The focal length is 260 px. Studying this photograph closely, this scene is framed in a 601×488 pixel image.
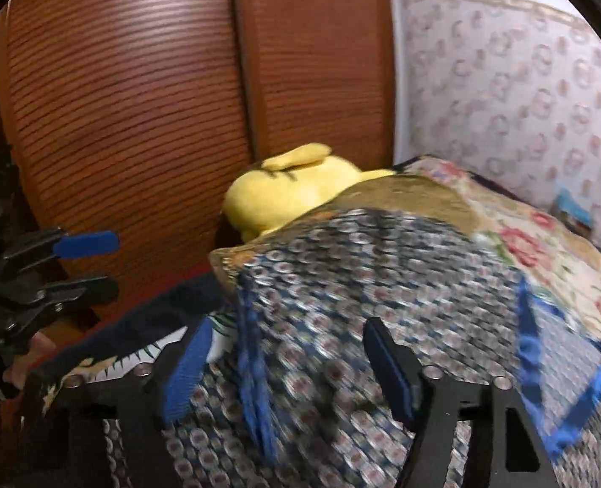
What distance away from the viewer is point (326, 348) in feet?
0.55

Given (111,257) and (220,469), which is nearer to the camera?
(220,469)

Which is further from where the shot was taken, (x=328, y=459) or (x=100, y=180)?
(x=100, y=180)

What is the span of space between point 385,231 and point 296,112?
0.68 metres

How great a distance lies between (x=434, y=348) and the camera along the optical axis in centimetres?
18.2

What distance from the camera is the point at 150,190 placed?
60.5cm

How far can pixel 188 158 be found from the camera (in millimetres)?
639

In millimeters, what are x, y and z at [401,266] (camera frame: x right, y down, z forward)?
(88, 19, 216)

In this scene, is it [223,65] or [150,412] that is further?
[223,65]

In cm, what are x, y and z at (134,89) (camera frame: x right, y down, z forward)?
(-39.8, -38.3, 45.7)

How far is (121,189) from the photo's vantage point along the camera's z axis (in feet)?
1.79

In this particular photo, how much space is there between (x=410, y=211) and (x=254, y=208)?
0.38 metres

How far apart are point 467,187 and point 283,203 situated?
0.96 metres

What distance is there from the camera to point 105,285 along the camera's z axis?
11.2cm

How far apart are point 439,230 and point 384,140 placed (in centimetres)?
103.7

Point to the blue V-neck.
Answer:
[556, 384]

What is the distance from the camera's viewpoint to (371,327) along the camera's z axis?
10.7 cm

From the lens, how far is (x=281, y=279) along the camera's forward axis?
0.20 m
